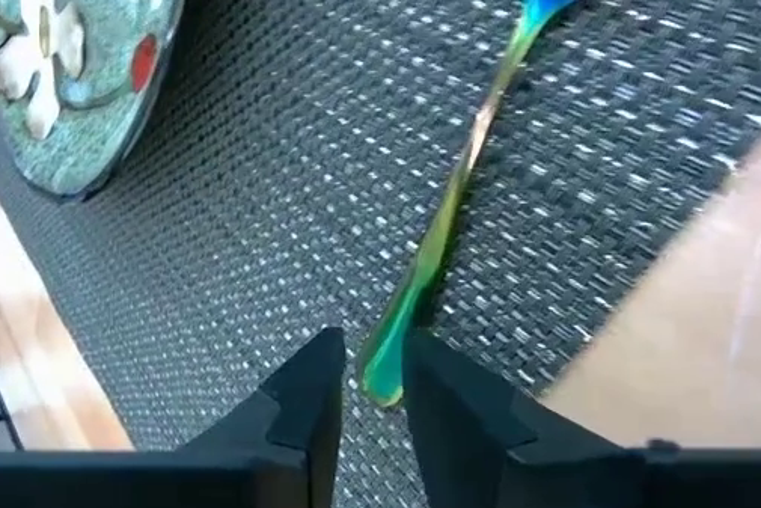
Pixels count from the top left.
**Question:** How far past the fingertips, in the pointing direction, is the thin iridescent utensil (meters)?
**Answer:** 0.020 m

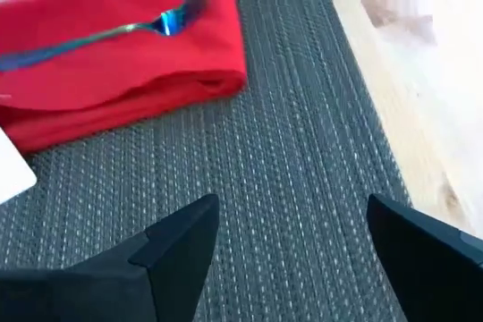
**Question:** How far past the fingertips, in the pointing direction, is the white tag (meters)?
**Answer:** 0.099 m

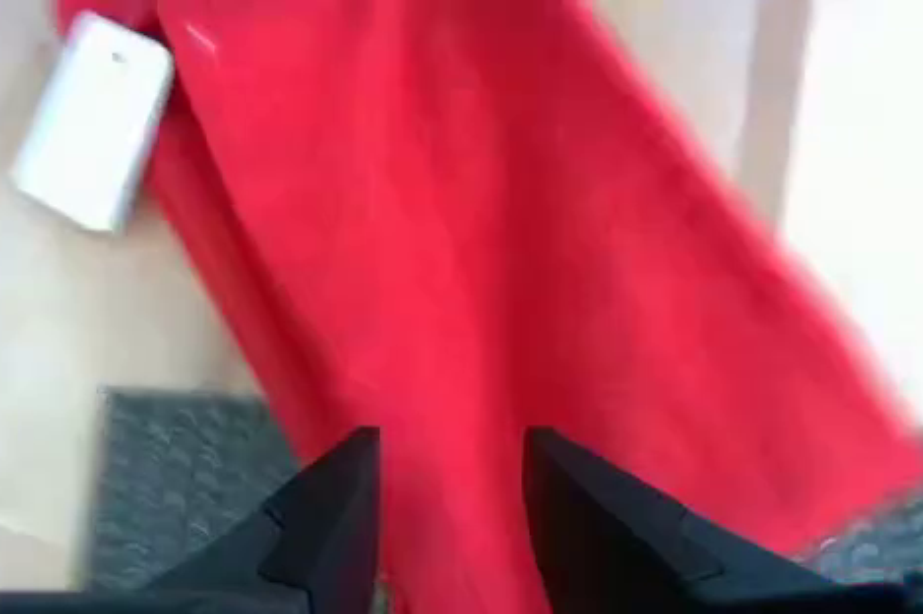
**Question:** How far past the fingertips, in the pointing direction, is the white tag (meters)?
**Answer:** 0.100 m

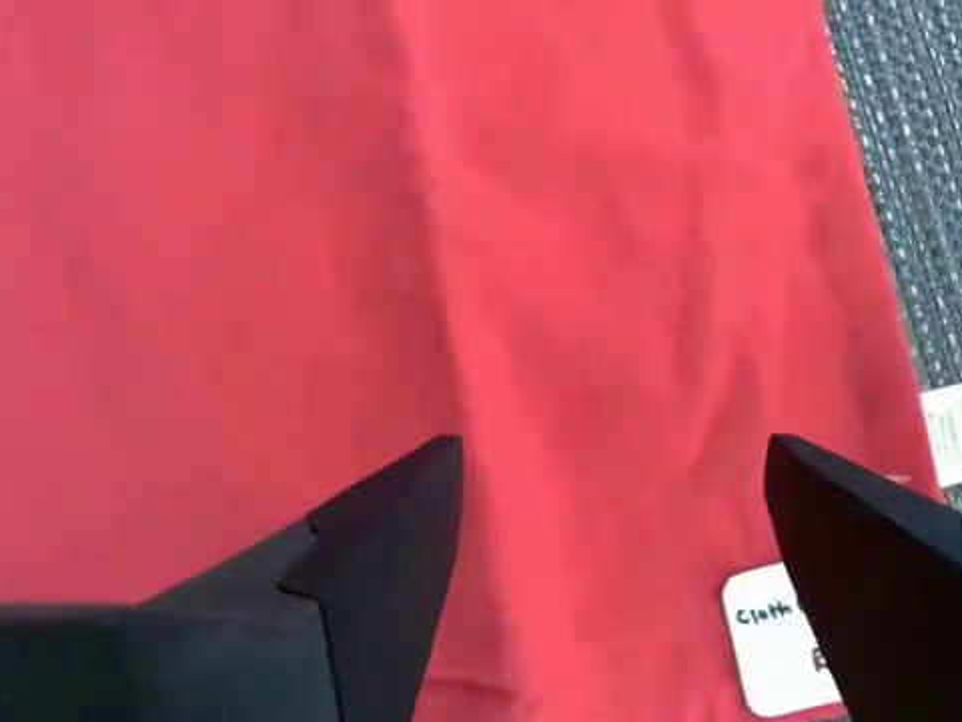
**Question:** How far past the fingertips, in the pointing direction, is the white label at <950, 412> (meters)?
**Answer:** 0.066 m

